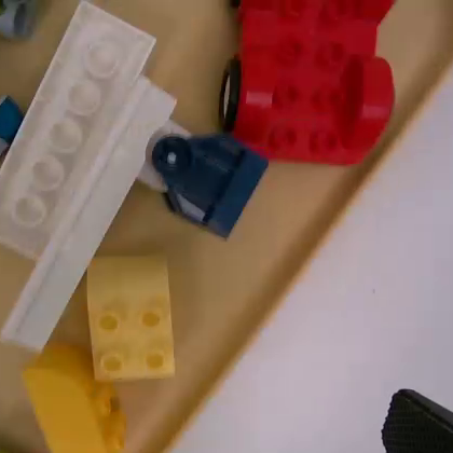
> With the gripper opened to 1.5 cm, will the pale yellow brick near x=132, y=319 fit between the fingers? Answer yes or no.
No.
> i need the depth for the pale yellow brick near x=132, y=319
16.4 cm.
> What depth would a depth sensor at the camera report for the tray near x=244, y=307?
18.5 cm.
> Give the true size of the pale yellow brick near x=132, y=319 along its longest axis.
4.9 cm.
